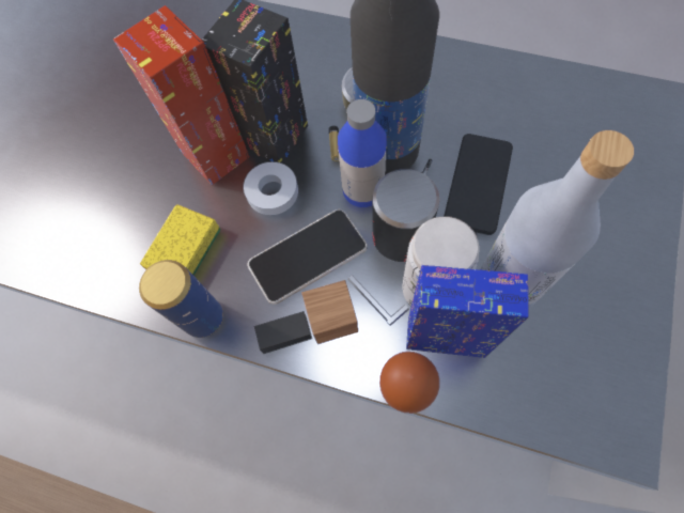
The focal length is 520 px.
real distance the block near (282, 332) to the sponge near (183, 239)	17.8 centimetres.
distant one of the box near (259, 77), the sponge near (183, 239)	The sponge.
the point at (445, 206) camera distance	68.6 centimetres.
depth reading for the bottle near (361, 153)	57.8 centimetres.
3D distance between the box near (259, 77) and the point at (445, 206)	28.8 centimetres.
